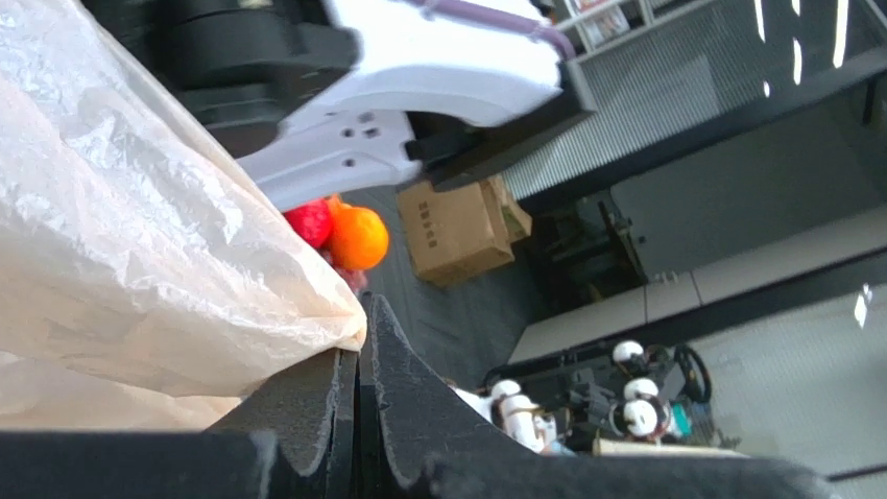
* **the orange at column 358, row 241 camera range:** 80.3 cm.
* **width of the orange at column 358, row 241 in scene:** 7.0 cm.
